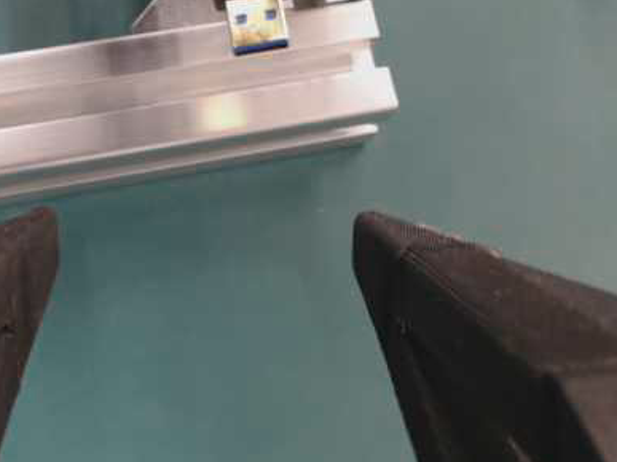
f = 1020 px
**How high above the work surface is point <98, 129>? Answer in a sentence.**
It's 28mm up.

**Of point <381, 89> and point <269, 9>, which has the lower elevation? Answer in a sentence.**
It's point <381, 89>.

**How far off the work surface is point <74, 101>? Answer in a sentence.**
It's 26mm up.

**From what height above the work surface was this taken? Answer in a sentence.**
It's 256mm up.

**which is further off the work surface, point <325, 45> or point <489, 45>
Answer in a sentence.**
Point <325, 45> is higher.

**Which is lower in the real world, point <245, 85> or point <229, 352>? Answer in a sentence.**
It's point <229, 352>.

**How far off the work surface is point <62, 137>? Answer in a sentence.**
Its height is 28mm.

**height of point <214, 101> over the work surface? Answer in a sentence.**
It's 28mm up.

